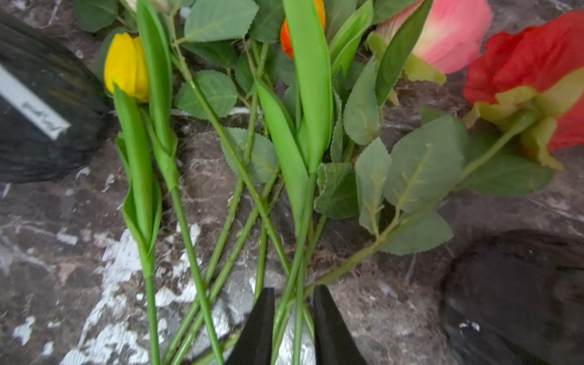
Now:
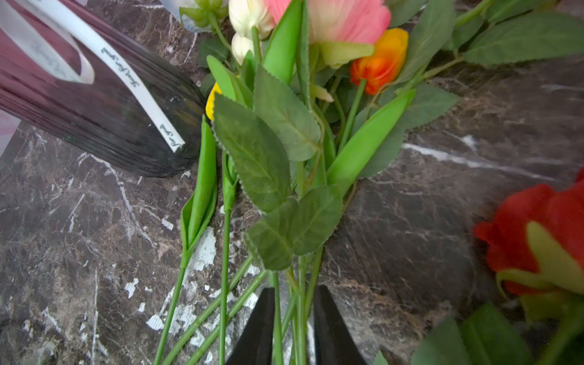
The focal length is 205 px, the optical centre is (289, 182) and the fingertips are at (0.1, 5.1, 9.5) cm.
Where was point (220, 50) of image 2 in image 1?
[106, 5]
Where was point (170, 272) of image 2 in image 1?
[85, 294]
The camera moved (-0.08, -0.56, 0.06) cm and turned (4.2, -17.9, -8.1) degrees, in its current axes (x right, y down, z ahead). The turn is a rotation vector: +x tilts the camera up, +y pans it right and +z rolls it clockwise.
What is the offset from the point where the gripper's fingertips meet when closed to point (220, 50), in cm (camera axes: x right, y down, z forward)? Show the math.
Same point in image 1: (106, 5)
Lens distortion: small
With the camera's turn undone = (106, 5) rotated by (-4.2, 17.9, 8.1) degrees = (223, 41)
Parallax in y = 41 - 50 = -9 px, too small to triangulate
Depth by eye ≈ 23.1 cm
Right of the camera ≈ -7.8 cm
Down from the camera ≈ -14.0 cm
Offset = (right, down, depth) - fingertips = (-7.8, -14.0, 23.1) - (0.1, 5.1, 9.5) = (-7.9, -19.1, 13.6) cm
Would closing now pinch that exact spot? no
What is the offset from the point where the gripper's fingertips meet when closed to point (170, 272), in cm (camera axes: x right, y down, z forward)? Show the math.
Same point in image 1: (85, 294)
Lens distortion: small
With the camera's turn undone = (85, 294) rotated by (-4.2, 17.9, 8.1) degrees = (169, 266)
Parallax in y = 266 - 272 = -6 px, too small to triangulate
Depth by eye ≈ 19.8 cm
Right of the camera ≈ -11.5 cm
Down from the camera ≈ 8.1 cm
Offset = (right, down, depth) - fingertips = (-11.5, 8.1, 19.8) - (0.1, 5.1, 9.5) = (-11.6, 3.0, 10.3) cm
Would closing now pinch that exact spot? no
